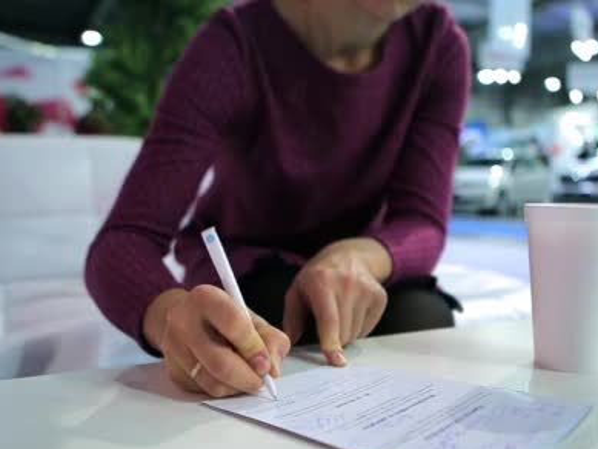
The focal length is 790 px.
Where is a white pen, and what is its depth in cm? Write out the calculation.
Pixel: (229, 285)
Edge pixels: (208, 228), (277, 399)
Size in pixels = √((277 - 208)² + (399 - 228)²) = 184 px
Actual size ≈ 12.9 cm
Depth = focal length × actual size / size in pixels = 790 × 12.9 / 184 = 55.4 cm
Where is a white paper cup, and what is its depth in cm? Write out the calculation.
Pixel: (578, 282)
Edge pixels: (574, 371), (583, 205)
Size in pixels = √((583 - 574)² + (371 - 205)²) = 166 px
Actual size ≈ 13.0 cm
Depth = focal length × actual size / size in pixels = 790 × 13.0 / 166 = 61.9 cm
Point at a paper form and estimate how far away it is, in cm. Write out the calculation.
Pixel: (418, 422)
Edge pixels: (206, 403), (560, 440)
Size in pixels = √((560 - 206)² + (440 - 403)²) = 356 px
Actual size ≈ 23.4 cm
Depth = focal length × actual size / size in pixels = 790 × 23.4 / 356 = 51.9 cm
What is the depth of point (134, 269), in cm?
72.5
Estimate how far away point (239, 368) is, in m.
0.56
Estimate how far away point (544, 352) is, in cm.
65.2
